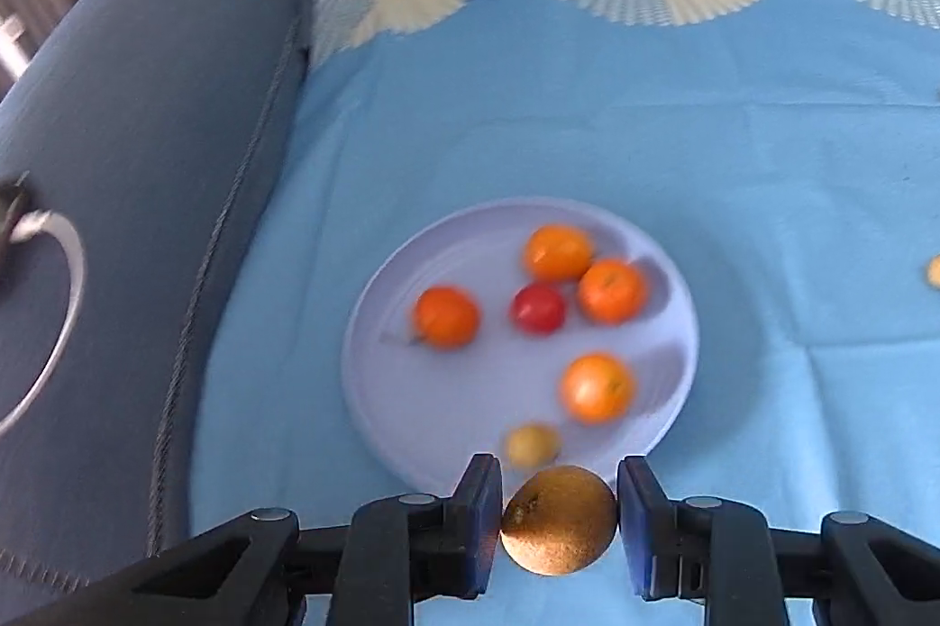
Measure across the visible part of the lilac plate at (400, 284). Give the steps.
Actual size ≈ 19.6 cm
Edge pixels: (341, 360), (697, 323)
Apparent size = sqrt((697 - 341)^2 + (360 - 323)^2) = 358 px
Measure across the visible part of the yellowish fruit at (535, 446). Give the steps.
Actual size ≈ 2.8 cm
Edge pixels: (505, 446), (561, 446)
Apparent size = 561 - 505 = 56 px
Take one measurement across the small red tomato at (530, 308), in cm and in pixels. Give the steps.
Actual size ≈ 3.2 cm
Edge pixels: (509, 308), (567, 308)
Apparent size = 567 - 509 = 58 px
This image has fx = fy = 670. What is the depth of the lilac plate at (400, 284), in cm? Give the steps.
Distance = focal length * actual size / apparent size = 670 * 19.6 / 358 = 36.7 cm
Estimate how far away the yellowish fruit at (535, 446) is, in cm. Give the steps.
Distance = focal length * actual size / apparent size = 670 * 2.8 / 56 = 33.5 cm
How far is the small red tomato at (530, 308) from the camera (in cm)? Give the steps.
Distance = focal length * actual size / apparent size = 670 * 3.2 / 58 = 37.0 cm
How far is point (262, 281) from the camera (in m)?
0.400
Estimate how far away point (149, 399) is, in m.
0.319
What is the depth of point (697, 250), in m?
0.415
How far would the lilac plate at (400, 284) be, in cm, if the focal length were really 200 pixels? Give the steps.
Distance = focal length * actual size / apparent size = 200 * 19.6 / 358 = 10.9 cm
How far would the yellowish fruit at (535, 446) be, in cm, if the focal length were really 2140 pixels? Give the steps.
Distance = focal length * actual size / apparent size = 2140 * 2.8 / 56 = 107.0 cm
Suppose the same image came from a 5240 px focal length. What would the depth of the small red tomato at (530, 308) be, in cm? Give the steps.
Distance = focal length * actual size / apparent size = 5240 * 3.2 / 58 = 289.1 cm
